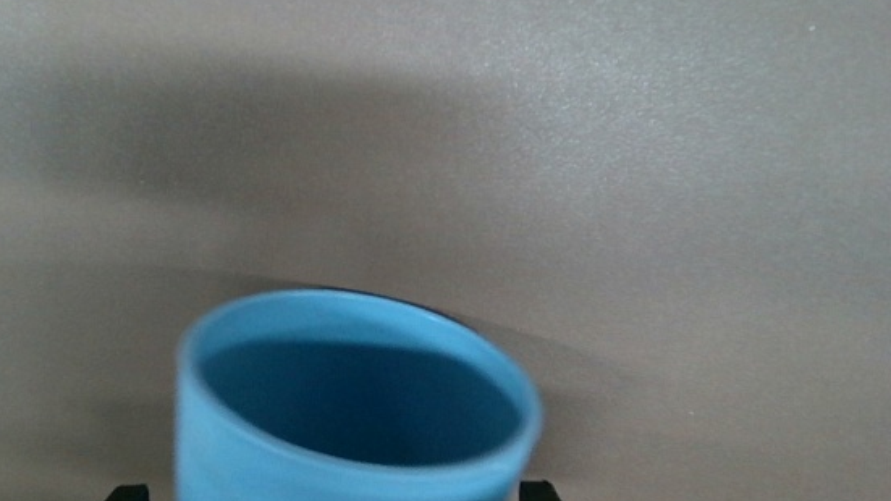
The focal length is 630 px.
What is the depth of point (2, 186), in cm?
16.4
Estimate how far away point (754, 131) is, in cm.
14.9
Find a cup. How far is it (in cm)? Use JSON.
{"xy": [358, 433], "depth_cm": 17.4}
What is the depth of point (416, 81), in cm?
15.1
